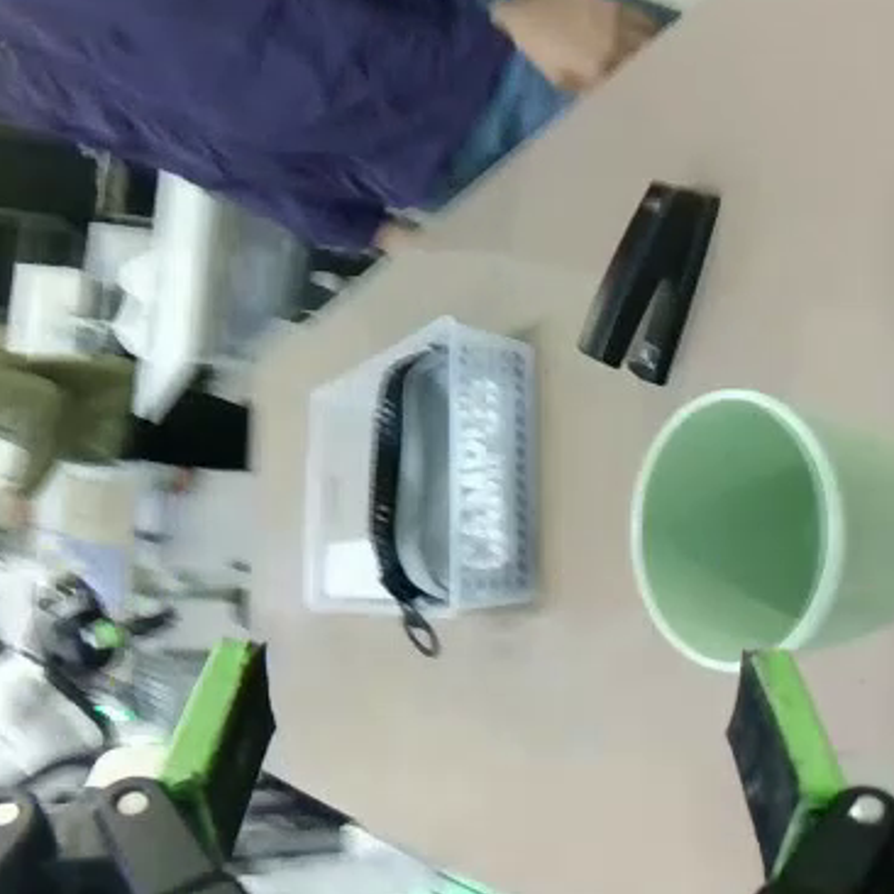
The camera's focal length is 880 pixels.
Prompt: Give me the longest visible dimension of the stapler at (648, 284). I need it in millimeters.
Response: about 110 millimeters

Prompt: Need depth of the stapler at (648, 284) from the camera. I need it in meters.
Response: about 0.497 meters

